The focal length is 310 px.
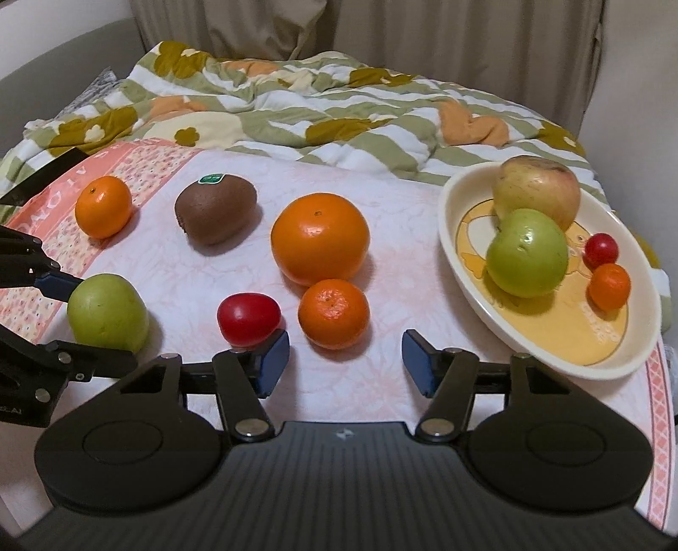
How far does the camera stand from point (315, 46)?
1.143 meters

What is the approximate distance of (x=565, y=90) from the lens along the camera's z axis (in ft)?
3.066

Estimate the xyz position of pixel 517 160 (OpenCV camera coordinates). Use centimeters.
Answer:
(12.9, -7.4, 20.0)

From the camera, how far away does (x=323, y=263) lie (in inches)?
6.76

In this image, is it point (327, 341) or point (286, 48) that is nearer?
point (327, 341)

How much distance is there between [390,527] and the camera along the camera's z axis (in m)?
0.033

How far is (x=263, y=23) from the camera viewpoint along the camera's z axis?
1035 mm

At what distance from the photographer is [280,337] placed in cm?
12.6

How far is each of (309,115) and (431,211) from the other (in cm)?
60.5

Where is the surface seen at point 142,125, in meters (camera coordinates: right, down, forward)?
(-0.611, -0.413, 0.759)

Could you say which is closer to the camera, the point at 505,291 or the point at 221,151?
the point at 505,291

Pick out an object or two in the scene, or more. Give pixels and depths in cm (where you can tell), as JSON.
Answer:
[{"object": "small mandarin", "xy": [334, 313], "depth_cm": 15.5}, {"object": "red tomato", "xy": [249, 318], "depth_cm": 15.8}, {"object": "dish", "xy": [551, 360]}, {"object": "kiwi", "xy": [216, 210], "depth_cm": 20.2}]

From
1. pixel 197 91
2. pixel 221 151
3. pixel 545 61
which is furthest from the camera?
pixel 545 61

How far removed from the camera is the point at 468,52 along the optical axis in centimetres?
100.7

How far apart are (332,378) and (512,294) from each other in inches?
4.66

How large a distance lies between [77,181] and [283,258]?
326mm

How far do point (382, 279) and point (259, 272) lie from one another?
0.267ft

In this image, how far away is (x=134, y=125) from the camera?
2.491ft
